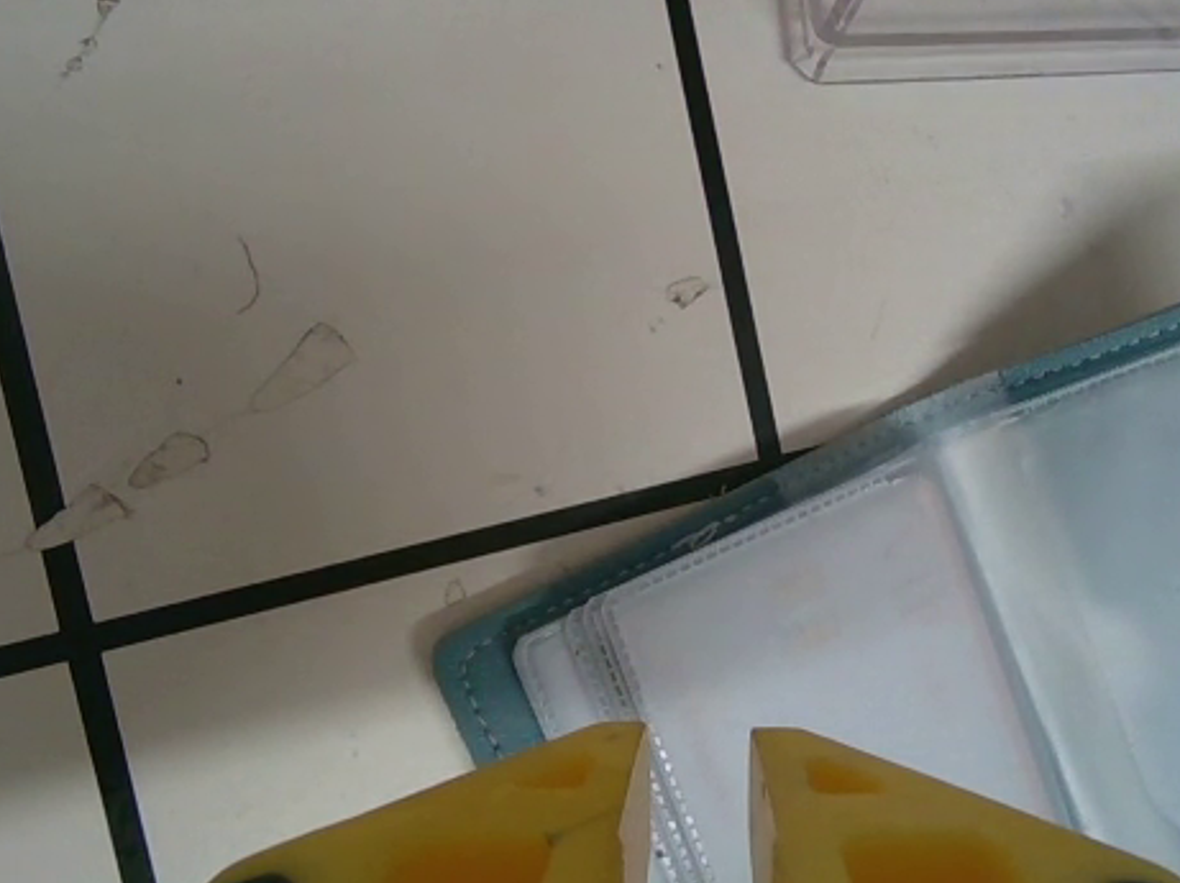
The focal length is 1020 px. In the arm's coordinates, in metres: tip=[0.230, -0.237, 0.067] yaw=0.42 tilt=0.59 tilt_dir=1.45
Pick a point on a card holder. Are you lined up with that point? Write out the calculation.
Card holder: at (485, 682)
Going straight down, the gripper lands at: (579, 661)
Error right in the picture ≈ -0.012 m
Error up in the picture ≈ -0.003 m
Picture right, in the arm's axes = (cos(yaw), sin(yaw)) = (cos(0.42), sin(0.42)) = (0.913, 0.408)
Picture up, in the arm's axes = (-sin(yaw), cos(yaw)) = (-0.408, 0.913)
Move = error right × picture right + error up × picture up = -0.012 × (0.913, 0.408) + (-0.003) × (-0.408, 0.913) = (-0.010, -0.008) m
Target = tip + move = (0.230, -0.237) + (-0.010, -0.008) = (0.220, -0.245) m
Length of the move = √((-0.010)² + (-0.008)²) = 0.013 m
Lined up (within 0.02 m)? 0.013 < 0.02, so yes
